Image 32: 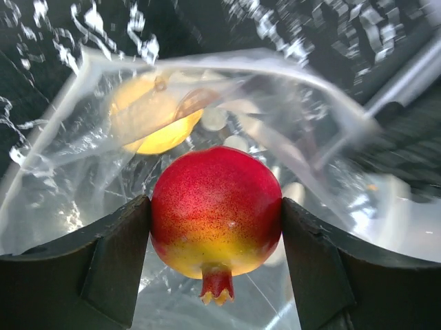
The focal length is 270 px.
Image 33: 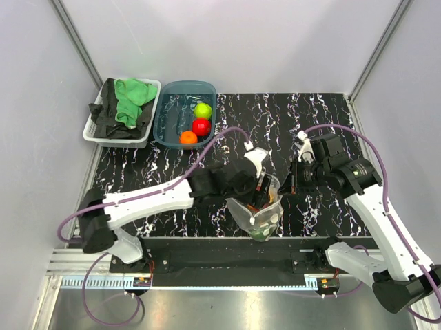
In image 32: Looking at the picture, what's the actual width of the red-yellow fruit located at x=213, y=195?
approx. 6.9 cm
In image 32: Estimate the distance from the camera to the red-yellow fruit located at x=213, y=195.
approx. 12.0 cm
